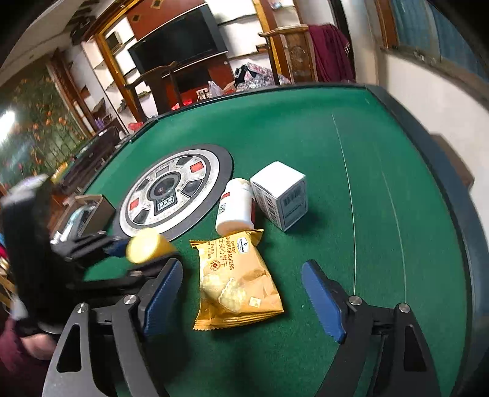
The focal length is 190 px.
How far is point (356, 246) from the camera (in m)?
0.139
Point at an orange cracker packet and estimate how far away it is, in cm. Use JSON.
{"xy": [235, 282], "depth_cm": 12.4}
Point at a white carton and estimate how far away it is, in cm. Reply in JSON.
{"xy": [281, 194], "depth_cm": 13.9}
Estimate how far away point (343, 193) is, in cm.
17.8
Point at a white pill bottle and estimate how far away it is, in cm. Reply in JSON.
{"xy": [235, 206], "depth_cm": 16.3}
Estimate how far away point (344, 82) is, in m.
0.394
